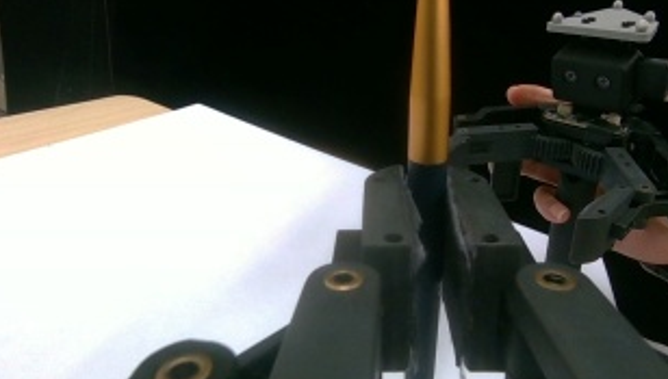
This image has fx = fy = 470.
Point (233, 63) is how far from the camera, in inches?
50.1 inches or so.
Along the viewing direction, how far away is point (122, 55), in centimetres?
139.2 centimetres from the camera.
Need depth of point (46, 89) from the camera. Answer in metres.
Around 1.307 metres.
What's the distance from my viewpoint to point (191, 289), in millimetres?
It's 302 millimetres away.
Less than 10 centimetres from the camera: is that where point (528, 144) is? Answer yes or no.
No
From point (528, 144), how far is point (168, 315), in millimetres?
Roughly 230 millimetres in a straight line.
